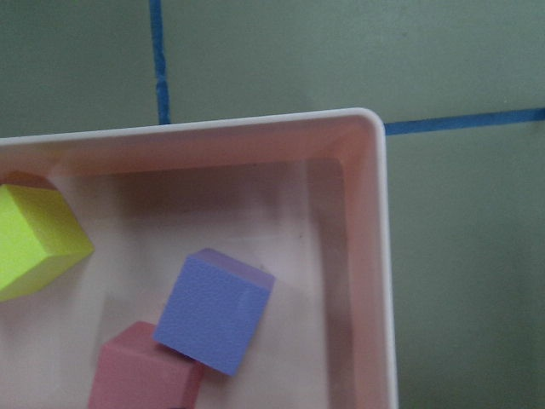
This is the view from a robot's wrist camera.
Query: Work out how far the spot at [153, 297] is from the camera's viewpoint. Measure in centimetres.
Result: Approx. 33 centimetres.
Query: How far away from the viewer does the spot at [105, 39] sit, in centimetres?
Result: Approx. 34 centimetres.
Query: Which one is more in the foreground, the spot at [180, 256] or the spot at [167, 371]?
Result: The spot at [167, 371].
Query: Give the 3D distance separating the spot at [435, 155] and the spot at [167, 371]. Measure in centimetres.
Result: Approx. 26 centimetres.
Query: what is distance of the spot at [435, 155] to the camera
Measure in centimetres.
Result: Approx. 32 centimetres.
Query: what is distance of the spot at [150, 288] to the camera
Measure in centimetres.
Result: Approx. 33 centimetres.
